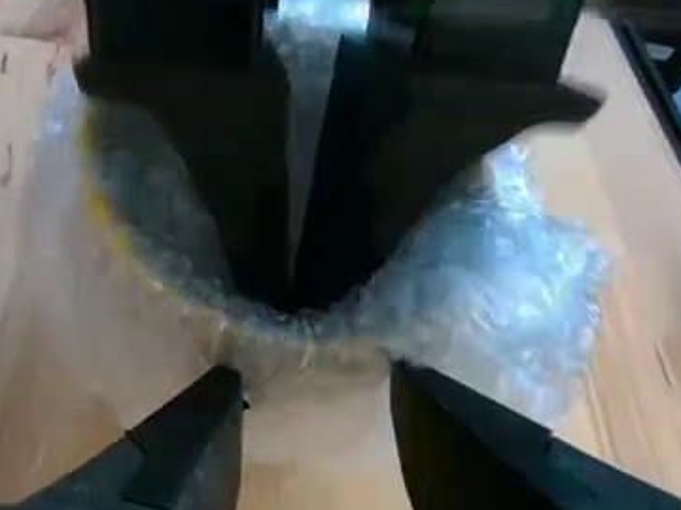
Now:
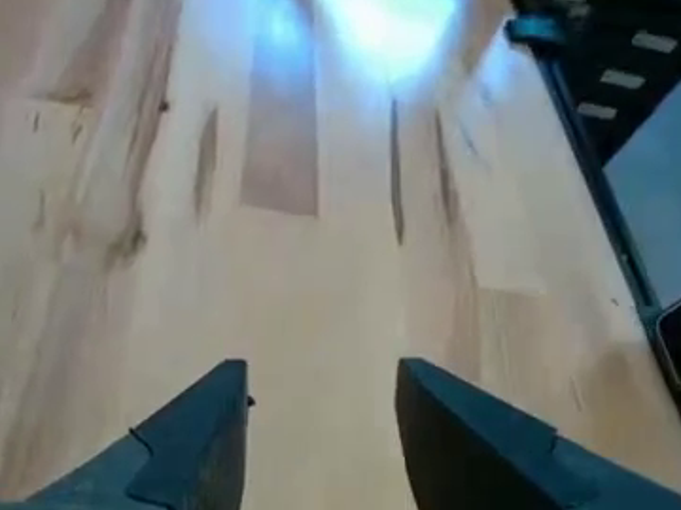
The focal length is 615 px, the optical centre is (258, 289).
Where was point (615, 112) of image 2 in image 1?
[673, 51]
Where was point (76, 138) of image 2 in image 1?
[51, 81]
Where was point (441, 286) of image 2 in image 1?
hidden
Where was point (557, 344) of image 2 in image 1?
[637, 310]
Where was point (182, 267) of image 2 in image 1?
hidden
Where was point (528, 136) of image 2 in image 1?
[586, 70]
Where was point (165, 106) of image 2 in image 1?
hidden
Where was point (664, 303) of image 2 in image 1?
out of view
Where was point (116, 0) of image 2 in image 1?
out of view
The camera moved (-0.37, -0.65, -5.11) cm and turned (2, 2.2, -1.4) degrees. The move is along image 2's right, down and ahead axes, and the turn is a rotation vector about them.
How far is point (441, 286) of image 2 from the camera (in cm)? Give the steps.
Match in image 1: hidden, so can't triangulate
Estimated depth ~ 32.0 cm
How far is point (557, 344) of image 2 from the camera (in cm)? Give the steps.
Match in image 1: (637, 310)
Lens distortion: small
With the camera's turn undone = (637, 310) rotated by (-2, -2.2, 1.4) degrees = (605, 340)
Disparity in x = 605 - 557 = 48 px
Pixels from centre = 605 - 258 = 347 px
Depth = (focal length * move right - pixels from centre * move ahead) / disparity = (615 * (-0.37) - 347 * (-5.11)) / 48 = (-227.55 - (-1773.17)) / 48 = 1545.62 / 48 = 32.2 cm
